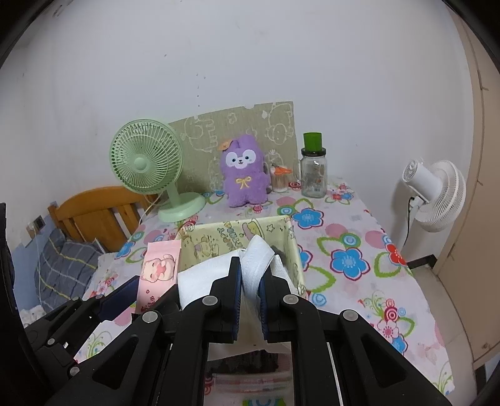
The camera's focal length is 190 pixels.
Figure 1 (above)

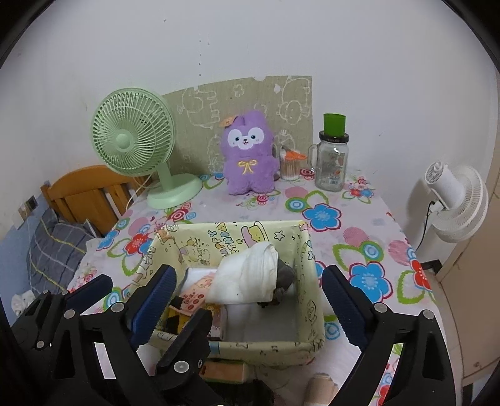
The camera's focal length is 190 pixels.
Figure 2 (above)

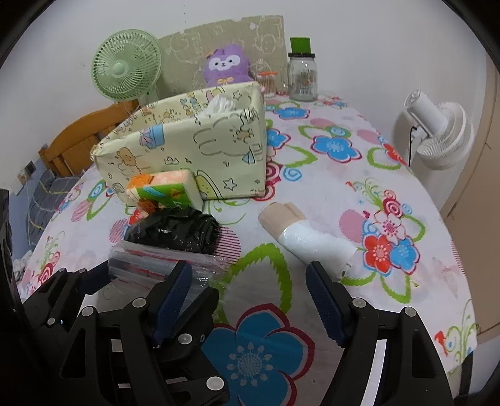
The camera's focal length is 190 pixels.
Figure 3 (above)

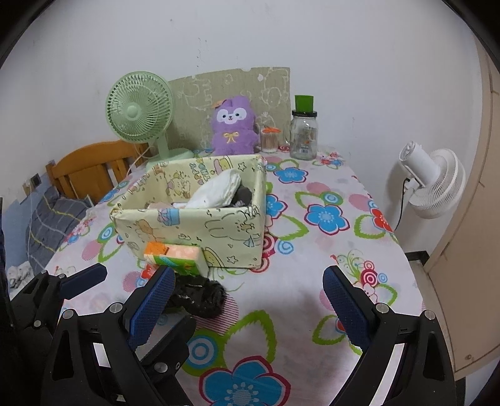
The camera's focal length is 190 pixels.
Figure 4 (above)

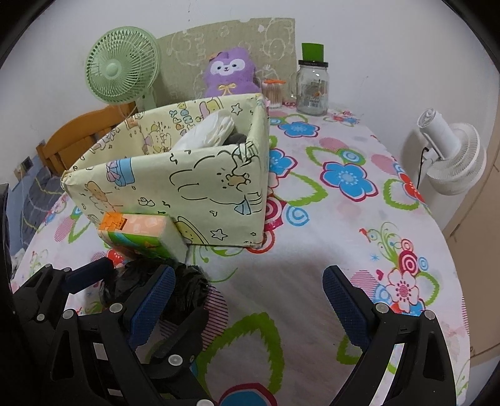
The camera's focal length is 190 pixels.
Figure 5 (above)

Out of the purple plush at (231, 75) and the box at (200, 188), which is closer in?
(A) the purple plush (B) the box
(B)
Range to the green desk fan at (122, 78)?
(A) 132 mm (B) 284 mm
(B)
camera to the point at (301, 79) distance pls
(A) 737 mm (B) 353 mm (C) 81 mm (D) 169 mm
(B)
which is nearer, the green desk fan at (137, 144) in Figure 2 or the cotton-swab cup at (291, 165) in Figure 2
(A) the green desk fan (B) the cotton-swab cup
(A)
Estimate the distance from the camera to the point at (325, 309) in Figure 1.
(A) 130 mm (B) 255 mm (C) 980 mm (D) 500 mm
(B)
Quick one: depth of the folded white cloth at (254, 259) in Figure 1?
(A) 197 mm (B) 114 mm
(B)
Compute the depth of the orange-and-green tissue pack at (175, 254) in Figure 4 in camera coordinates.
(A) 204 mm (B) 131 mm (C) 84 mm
(A)
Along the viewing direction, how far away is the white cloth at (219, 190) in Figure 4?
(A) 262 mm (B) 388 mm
(A)
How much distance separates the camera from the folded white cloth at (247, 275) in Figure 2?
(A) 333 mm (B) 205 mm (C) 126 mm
(B)
